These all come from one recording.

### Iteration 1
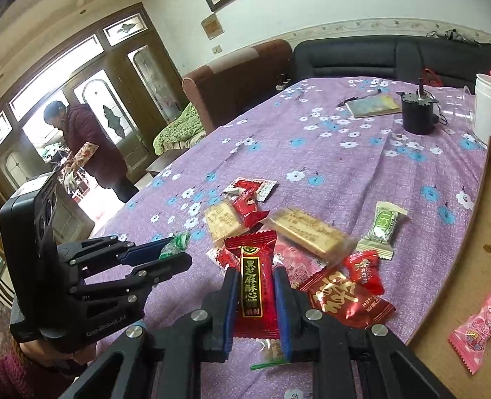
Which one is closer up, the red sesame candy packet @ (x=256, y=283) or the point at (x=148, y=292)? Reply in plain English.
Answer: The red sesame candy packet @ (x=256, y=283) is closer.

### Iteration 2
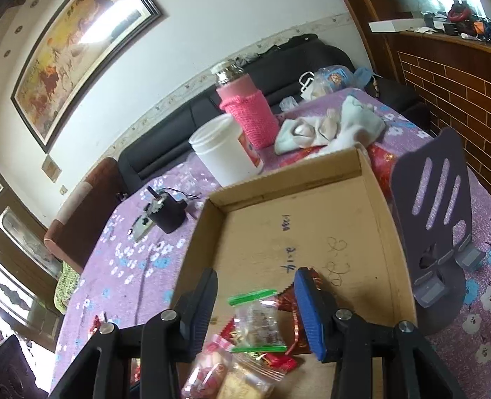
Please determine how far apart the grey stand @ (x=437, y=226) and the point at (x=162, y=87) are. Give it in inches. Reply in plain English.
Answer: They're about 69.0 in apart.
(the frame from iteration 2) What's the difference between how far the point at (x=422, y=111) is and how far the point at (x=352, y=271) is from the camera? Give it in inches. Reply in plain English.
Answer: Around 19.6 in, I think.
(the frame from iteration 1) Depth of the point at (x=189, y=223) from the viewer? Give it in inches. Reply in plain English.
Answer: Depth: 12.0 in.
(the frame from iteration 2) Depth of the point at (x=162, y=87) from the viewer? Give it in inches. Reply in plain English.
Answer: Roughly 55.3 in.
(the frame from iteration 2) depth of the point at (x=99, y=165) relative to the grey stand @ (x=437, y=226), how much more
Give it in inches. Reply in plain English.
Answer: Something like 60.4 in.
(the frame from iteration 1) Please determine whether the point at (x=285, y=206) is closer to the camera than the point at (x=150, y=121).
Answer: Yes
